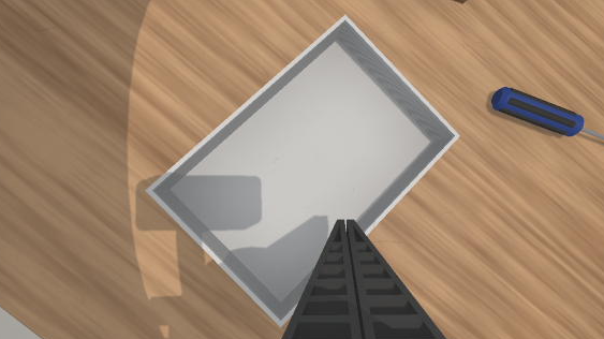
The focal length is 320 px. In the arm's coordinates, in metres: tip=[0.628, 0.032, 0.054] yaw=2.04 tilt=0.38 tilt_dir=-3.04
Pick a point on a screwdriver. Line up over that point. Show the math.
Screwdriver: at (543, 114)
Going straight down, the gripper lands at: (332, 217)
Gap right in the image ≈ 0.157 m
Gap up in the image ≈ 0.075 m
Image right, in the arm's axes = (cos(yaw), sin(yaw)) = (cos(2.04), sin(2.04)) = (-0.452, 0.892)
Image up, in the arm's axes = (-sin(yaw), cos(yaw)) = (-0.892, -0.452)
Move = gap right · image right + gap up · image up = 0.157 · (-0.452, 0.892) + 0.075 · (-0.892, -0.452) = (-0.138, 0.106) m
Goal = tip + move = (0.628, 0.032) + (-0.138, 0.106) = (0.490, 0.138) m
Length of the move = √((-0.138)² + 0.106²) = 0.174 m
Lined up to begin with (within 0.02 m)? 0.174 ≥ 0.02, so no
